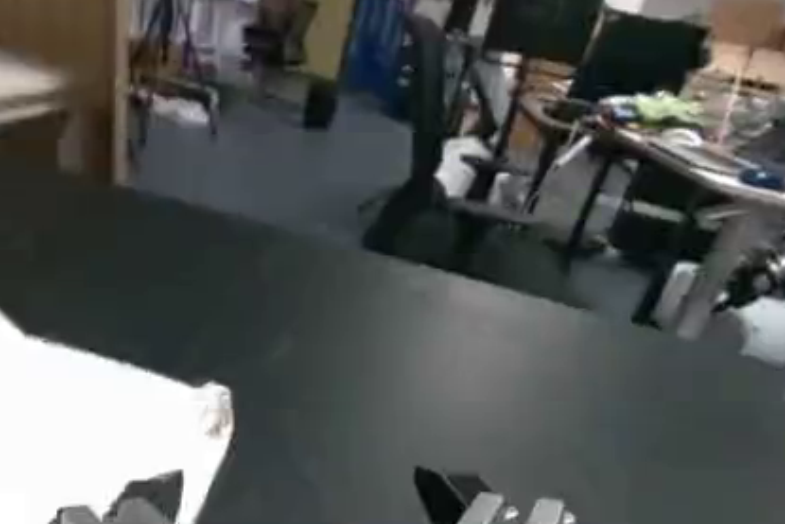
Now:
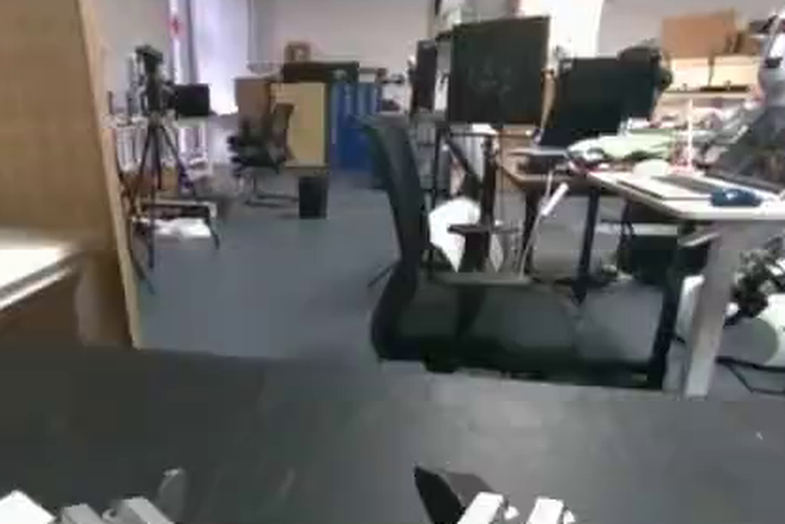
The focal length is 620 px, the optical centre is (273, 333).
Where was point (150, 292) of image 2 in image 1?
[137, 168]
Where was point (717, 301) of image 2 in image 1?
[715, 281]
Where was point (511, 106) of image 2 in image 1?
[554, 42]
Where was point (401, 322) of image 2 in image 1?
[398, 239]
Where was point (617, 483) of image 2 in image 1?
[643, 414]
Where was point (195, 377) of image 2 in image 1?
[188, 224]
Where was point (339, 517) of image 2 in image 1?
[339, 390]
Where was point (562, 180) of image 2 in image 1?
[587, 132]
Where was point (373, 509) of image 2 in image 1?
[377, 390]
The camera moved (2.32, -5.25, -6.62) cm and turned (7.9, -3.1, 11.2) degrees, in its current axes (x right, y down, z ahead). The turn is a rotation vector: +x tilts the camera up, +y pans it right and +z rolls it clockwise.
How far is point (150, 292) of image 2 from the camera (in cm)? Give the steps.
Match in image 1: (137, 168)
Lens distortion: small
Without the rotation = (137, 168) rotated by (-7.9, 3.1, -11.2) degrees = (154, 283)
Shift in y = 283 - 292 = -9 px, too small to triangulate
Estimated depth ≈ 347.0 cm
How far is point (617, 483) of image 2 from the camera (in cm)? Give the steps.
Match in image 1: (643, 414)
Lens distortion: small
Without the rotation = (643, 414) rotated by (-7.9, 3.1, -11.2) degrees = (716, 425)
Shift in x = 716 - 617 = 99 px
Pixels from centre = 716 - 273 = 443 px
Depth = (focal length · move right - pixels from centre · move ahead) / shift = (620 · 2.32 - 443 · (-6.62)) / 99 = (1438.4 - (-2932.66)) / 99 = 4371.06 / 99 = 44.2 cm
